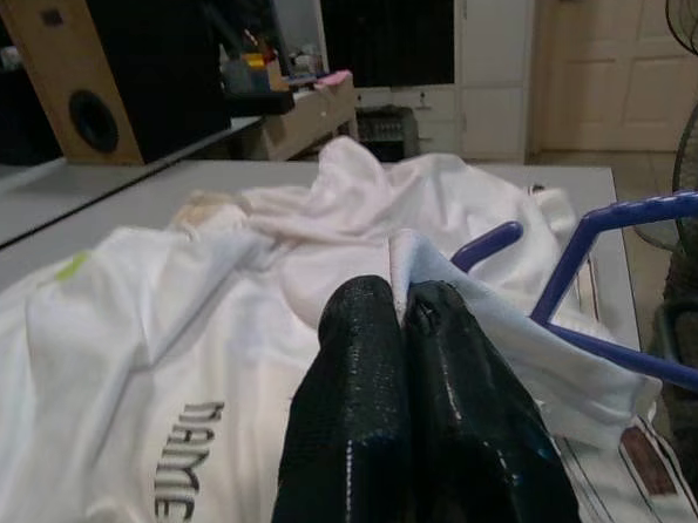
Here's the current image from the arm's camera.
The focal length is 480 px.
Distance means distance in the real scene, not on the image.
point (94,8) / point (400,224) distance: 72.3 centimetres
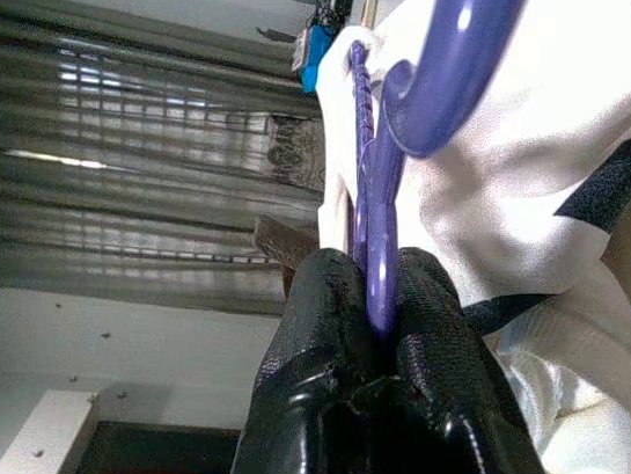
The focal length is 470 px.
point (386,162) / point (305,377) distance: 3.4 centimetres
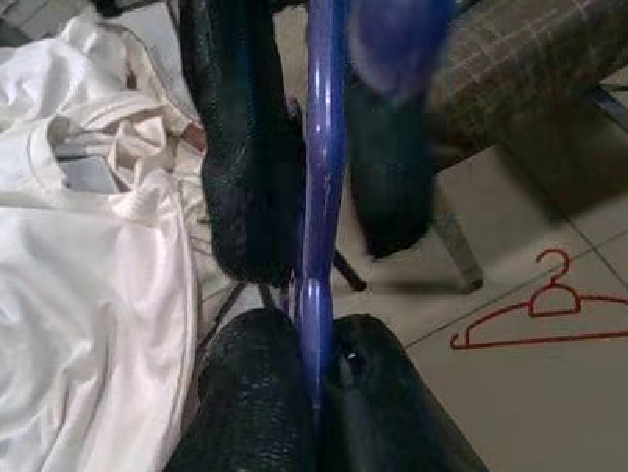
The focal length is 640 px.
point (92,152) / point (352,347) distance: 41.9 centimetres
